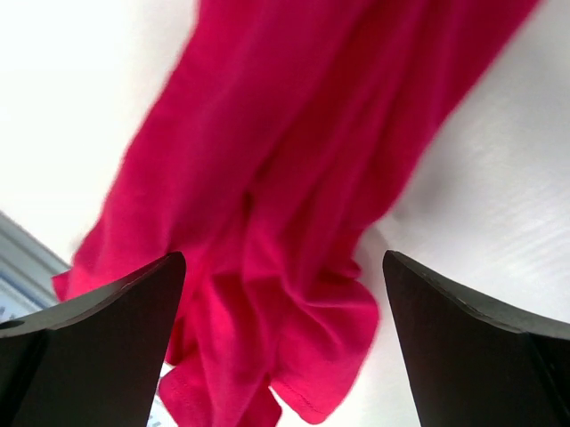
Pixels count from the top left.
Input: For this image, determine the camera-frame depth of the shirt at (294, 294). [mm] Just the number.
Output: 153
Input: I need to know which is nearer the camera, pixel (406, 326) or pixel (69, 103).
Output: pixel (406, 326)
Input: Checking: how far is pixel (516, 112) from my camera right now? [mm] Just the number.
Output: 129
